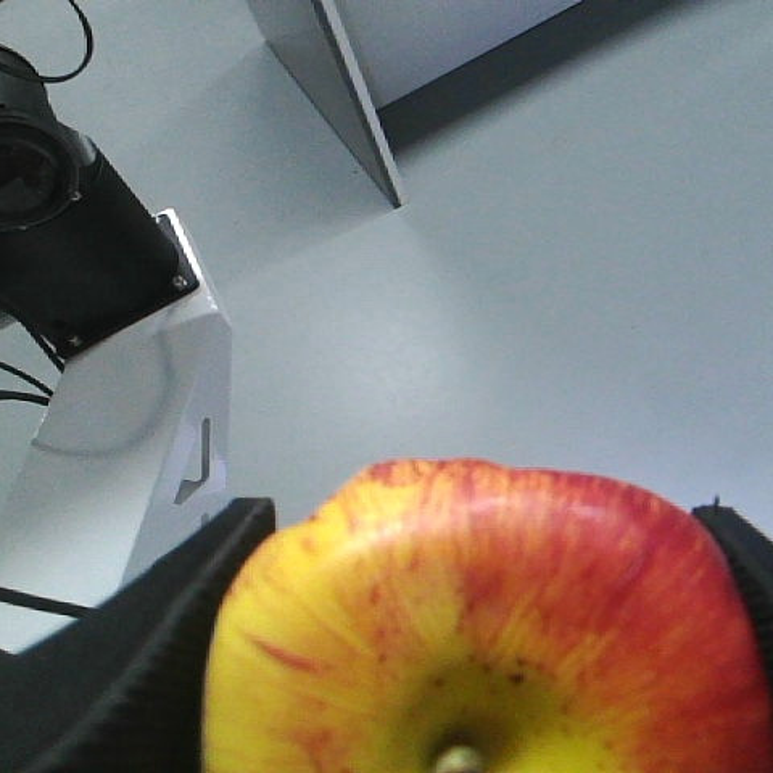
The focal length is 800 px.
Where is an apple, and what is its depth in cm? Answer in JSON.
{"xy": [469, 615], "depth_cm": 8.8}
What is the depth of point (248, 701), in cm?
8.5
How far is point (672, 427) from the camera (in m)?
1.254
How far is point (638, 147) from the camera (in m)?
1.620
